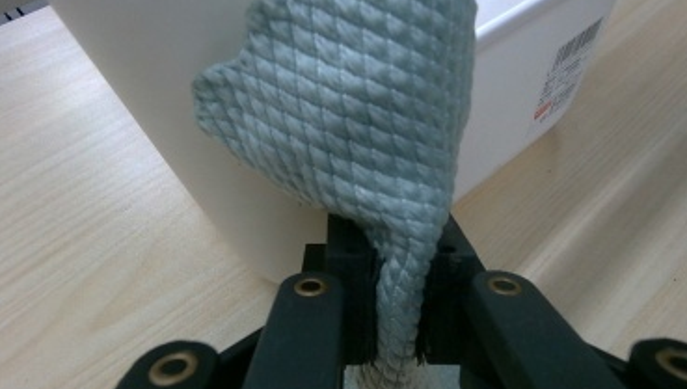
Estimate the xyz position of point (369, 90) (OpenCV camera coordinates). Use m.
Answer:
(0.004, -0.018, 0.068)

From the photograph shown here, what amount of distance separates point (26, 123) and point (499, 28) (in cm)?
29.0

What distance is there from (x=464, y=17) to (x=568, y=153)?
5.52 inches

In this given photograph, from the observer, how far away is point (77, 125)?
247 millimetres

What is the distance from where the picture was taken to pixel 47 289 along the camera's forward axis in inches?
6.88

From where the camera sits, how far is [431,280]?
80mm

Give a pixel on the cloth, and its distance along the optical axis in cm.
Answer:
(356, 118), 7.0 cm

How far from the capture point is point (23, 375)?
0.152 metres

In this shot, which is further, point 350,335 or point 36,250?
point 36,250

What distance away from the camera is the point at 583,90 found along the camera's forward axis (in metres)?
0.204

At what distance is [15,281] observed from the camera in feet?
0.589

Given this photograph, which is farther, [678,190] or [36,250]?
[36,250]

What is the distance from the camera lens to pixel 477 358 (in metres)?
0.069

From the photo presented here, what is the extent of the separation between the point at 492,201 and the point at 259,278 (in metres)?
0.102

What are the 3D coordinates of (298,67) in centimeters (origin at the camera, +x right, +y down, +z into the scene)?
(-0.7, -2.1, 6.8)

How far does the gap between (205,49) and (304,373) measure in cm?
5.4

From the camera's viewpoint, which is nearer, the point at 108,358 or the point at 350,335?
the point at 350,335

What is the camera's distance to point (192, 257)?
0.174m
